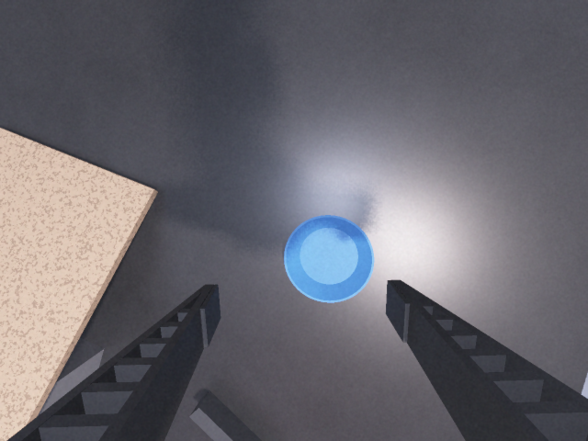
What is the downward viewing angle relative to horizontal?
About 79°
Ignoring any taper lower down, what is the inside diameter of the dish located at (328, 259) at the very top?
About 6.3 centimetres
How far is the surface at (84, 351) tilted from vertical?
About 0°
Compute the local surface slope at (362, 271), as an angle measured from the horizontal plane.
About 47°
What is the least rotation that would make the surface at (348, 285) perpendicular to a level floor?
About 44°
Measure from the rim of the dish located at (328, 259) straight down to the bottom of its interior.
About 1.0 centimetres
